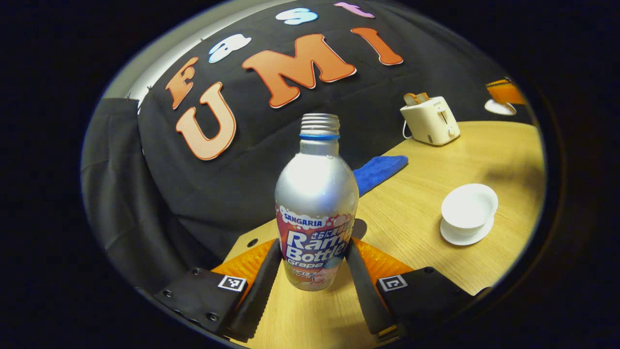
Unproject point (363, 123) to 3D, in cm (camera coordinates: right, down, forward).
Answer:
(19.6, -22.3, 51.7)

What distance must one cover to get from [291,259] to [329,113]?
1.629 ft

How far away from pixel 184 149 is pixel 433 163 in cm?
89.3

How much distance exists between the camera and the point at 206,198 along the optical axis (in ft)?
1.771

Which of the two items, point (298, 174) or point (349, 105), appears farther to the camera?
point (349, 105)

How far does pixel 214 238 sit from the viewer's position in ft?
1.896

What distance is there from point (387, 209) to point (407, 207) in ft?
0.139

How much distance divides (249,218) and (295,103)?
533 millimetres

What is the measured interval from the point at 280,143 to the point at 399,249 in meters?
0.472

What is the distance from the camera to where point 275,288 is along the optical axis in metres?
0.224

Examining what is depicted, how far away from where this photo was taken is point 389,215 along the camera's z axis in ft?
0.839

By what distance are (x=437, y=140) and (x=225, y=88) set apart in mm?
777

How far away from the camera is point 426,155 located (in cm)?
37.0

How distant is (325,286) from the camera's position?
0.127m

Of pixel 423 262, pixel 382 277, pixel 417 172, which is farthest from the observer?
pixel 417 172

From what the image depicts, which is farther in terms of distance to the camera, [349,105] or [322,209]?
[349,105]

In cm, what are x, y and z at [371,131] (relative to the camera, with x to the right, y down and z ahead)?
(23.5, -19.7, 53.3)

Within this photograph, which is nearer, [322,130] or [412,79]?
[322,130]

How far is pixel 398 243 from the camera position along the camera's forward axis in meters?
0.185

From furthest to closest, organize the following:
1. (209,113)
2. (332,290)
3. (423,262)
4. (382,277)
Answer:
(209,113), (332,290), (423,262), (382,277)

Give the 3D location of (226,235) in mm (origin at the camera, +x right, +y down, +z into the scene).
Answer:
(-386, 312, 600)

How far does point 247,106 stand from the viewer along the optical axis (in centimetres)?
45.8

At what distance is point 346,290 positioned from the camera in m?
0.162
